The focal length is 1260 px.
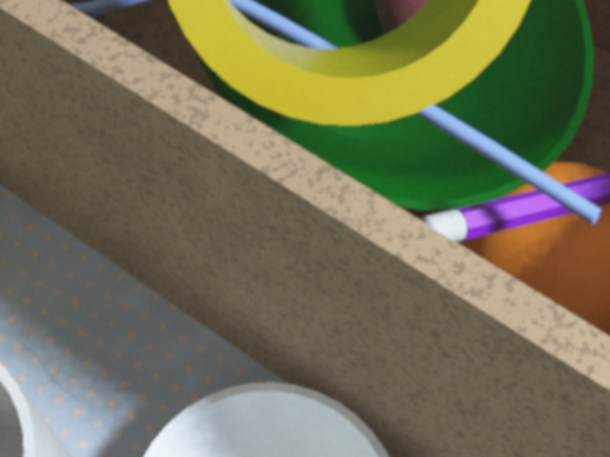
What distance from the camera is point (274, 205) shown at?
0.323m

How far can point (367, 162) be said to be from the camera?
0.442m

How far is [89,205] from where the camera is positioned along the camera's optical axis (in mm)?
441

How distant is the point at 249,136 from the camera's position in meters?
0.314

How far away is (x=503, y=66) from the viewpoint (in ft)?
1.522

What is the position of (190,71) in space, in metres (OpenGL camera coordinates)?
(-0.048, 0.065, -0.520)

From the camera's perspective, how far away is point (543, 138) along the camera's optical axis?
433 mm

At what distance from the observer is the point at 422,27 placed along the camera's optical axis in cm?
36.0

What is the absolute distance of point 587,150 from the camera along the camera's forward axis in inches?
19.57

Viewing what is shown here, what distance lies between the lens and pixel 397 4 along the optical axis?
17.25 inches
